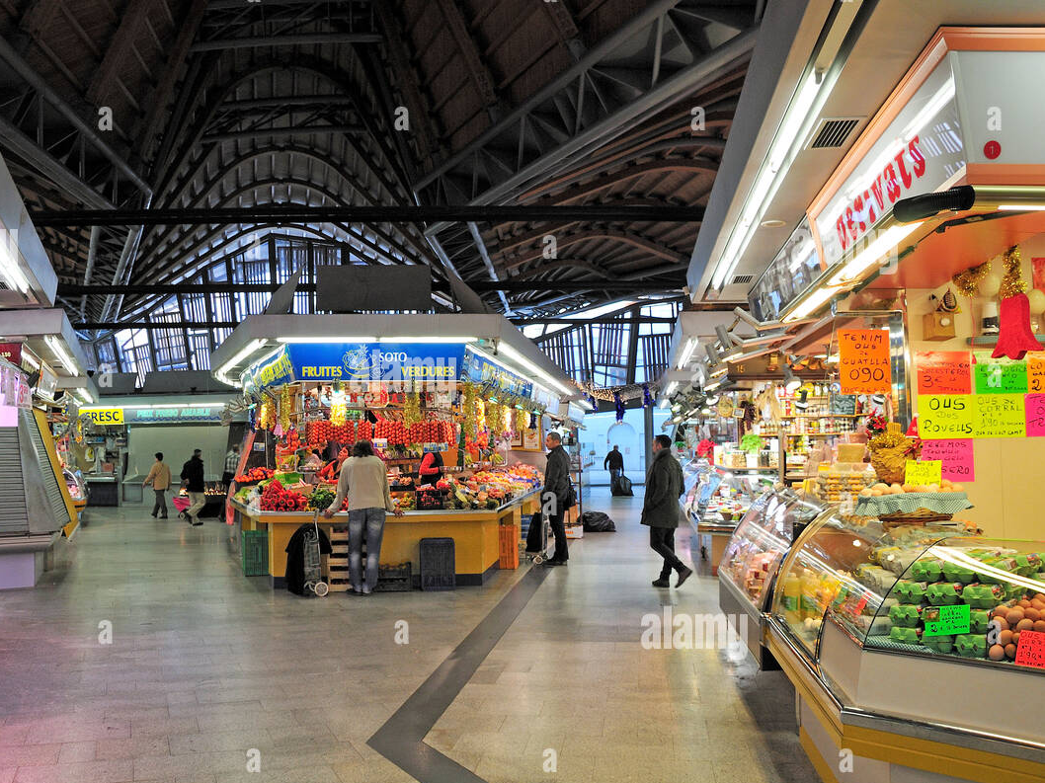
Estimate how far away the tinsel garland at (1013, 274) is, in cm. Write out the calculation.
Edge pixels: (1009, 247), (1017, 294)
Real size ≈ 23.3 cm
Apparent size = √((1017 − 1009)² + (294 − 247)²) = 48 px
Focal length ≈ 880 px
Distance from the camera = focal length × real size / apparent size = 880 × 23.3 / 48 = 427.2 cm
